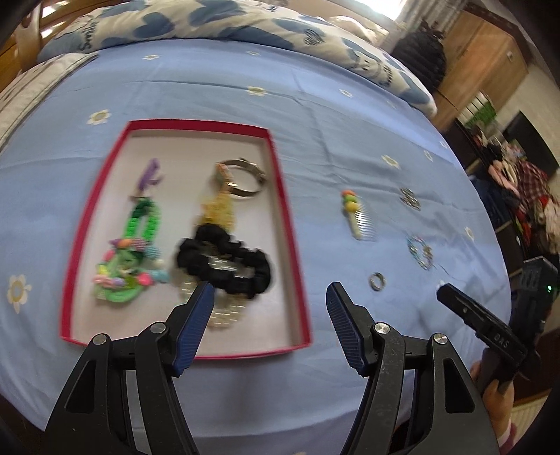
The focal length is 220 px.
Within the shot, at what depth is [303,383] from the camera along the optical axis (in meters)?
0.162

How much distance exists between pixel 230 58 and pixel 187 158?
0.449 m

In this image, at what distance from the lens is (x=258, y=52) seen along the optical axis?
1.805 feet

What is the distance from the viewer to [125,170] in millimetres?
222

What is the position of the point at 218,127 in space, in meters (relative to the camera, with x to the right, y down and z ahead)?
(-0.075, -0.150, 0.284)

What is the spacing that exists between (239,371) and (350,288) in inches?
5.94

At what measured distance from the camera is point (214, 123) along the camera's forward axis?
0.277 metres

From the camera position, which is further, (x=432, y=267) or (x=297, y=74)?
(x=297, y=74)

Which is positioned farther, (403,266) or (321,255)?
(403,266)

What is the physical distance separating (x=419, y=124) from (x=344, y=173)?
772 mm

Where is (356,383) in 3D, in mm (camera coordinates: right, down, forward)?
(90, 158, 169)

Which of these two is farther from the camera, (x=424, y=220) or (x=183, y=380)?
(x=424, y=220)

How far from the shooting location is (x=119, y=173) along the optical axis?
218 mm

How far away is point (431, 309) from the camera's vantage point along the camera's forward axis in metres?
0.246

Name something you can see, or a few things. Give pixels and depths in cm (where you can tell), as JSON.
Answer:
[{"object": "black scrunchie", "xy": [228, 265], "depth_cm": 18.6}, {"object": "pillows", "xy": [244, 21]}, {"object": "red box", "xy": [280, 195], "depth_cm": 24.7}, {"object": "flower-printed blue bedsheet", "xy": [209, 91], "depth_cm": 35.3}, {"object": "red-rimmed shallow box", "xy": [259, 223], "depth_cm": 24.1}]

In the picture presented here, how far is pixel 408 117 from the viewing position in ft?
2.312

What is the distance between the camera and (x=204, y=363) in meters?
0.150

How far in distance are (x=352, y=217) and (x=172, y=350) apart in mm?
273
